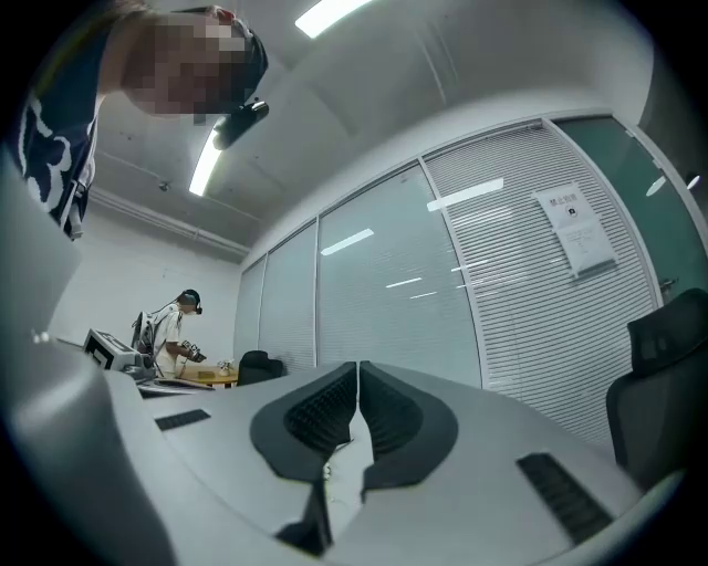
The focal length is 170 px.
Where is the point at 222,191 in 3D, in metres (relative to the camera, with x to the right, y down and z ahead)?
(-2.435, -1.601, 2.315)

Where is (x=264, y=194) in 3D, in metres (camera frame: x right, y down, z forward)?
(-1.632, -1.517, 2.515)

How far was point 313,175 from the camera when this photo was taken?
2.04 metres

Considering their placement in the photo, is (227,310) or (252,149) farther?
(227,310)

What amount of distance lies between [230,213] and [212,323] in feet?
6.55

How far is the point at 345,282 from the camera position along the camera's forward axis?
118.8cm

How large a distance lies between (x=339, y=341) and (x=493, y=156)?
160.3 cm

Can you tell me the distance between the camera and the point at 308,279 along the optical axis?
1.45 meters

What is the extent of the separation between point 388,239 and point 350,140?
168.9 cm

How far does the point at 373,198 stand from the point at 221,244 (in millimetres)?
2682

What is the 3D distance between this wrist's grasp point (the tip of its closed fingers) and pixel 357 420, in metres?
0.78

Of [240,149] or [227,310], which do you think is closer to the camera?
[240,149]

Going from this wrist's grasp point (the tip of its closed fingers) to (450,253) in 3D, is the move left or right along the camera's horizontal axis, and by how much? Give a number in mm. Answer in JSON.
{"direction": "right", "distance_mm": 496}

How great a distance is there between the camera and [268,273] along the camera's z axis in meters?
2.00

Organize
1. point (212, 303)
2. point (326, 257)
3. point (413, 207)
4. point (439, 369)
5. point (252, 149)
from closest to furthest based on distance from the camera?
1. point (439, 369)
2. point (413, 207)
3. point (326, 257)
4. point (252, 149)
5. point (212, 303)

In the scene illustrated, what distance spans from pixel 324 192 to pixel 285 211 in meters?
0.84

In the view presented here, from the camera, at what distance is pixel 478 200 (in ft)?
2.53

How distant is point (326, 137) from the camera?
1815 mm

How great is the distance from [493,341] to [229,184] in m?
3.77

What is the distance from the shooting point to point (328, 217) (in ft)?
5.06

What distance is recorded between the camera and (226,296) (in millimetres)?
2453

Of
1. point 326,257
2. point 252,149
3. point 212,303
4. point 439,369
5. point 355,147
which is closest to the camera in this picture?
point 439,369

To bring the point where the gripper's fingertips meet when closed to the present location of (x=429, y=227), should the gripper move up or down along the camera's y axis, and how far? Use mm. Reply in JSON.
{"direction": "up", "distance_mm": 370}

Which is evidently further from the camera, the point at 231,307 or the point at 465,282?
the point at 231,307

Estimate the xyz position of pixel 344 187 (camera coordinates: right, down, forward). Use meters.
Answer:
(-0.135, -0.912, 1.508)

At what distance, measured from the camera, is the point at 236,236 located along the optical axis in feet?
9.54

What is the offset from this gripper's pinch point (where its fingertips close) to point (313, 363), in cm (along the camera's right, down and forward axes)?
(-32.9, 56.7, 105.4)
